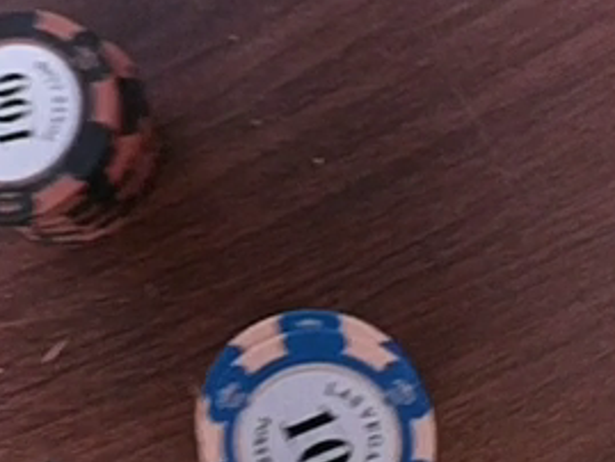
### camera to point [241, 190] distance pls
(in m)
Around 0.169 m.

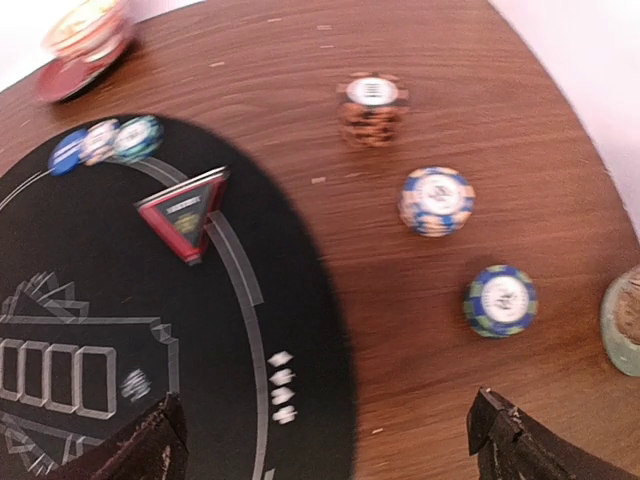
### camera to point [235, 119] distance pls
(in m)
Around 0.256 m.

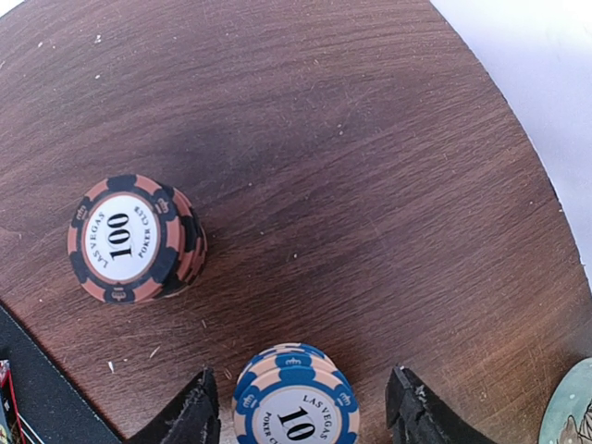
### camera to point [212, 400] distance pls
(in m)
Around 0.087 m.

